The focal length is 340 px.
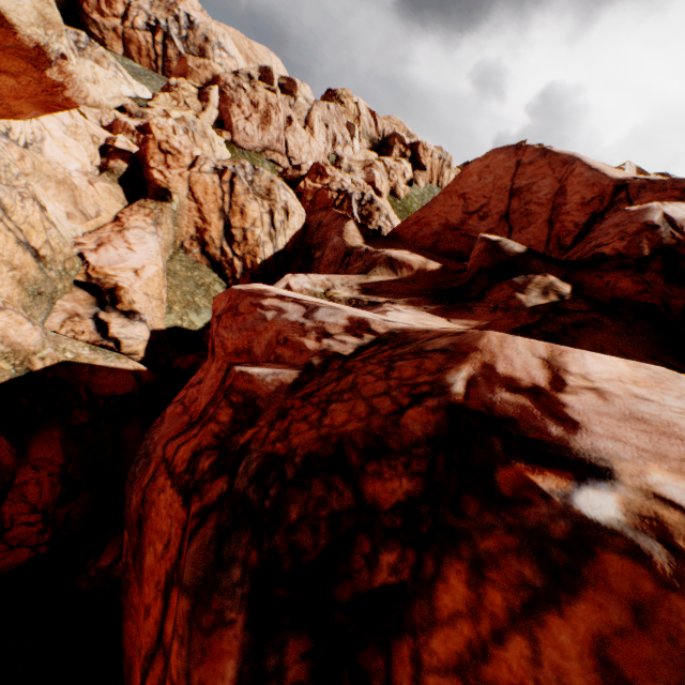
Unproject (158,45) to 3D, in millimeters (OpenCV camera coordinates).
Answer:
(-38018, -61516, 70938)

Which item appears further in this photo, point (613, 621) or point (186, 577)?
point (186, 577)

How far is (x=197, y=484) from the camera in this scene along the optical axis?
5586 millimetres

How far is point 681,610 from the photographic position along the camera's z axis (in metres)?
2.35

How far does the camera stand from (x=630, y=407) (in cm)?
415

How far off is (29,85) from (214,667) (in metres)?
19.0

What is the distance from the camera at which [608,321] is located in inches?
456

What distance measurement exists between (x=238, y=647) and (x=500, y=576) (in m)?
3.03

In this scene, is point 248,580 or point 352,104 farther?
point 352,104

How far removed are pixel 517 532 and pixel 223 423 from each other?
17.1 feet

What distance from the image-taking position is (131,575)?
8.54 metres

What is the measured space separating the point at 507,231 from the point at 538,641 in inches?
1028

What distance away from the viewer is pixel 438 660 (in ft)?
11.0

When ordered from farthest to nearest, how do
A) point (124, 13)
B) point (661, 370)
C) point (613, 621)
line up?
point (124, 13), point (661, 370), point (613, 621)

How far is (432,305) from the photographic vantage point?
1397cm

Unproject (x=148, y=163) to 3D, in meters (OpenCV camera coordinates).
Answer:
(-12.94, -11.94, 22.81)

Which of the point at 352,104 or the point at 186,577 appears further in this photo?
the point at 352,104

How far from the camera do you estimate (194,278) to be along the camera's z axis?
21.8 metres

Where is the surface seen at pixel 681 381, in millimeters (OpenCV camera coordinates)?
(4567, 527, 4617)

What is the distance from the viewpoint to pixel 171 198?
72.8 ft

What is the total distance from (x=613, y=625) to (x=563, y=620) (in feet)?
1.17

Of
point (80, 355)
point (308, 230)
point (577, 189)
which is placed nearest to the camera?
point (80, 355)

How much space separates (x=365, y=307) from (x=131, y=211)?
1654 cm
